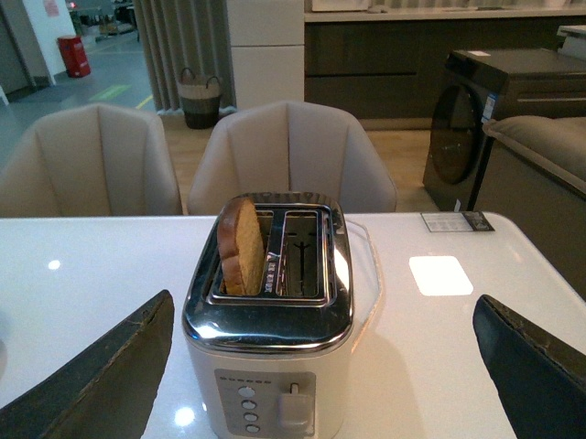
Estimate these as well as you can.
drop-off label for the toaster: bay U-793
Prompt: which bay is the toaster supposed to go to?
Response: The toaster goes to bay U-793.

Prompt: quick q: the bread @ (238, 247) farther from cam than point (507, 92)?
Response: No.

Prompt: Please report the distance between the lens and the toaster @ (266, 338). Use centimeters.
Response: 28.2 centimeters.

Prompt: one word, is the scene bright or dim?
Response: Bright

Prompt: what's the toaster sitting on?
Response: a white tabletop

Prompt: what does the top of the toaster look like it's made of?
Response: shiny metal, maybe chrome

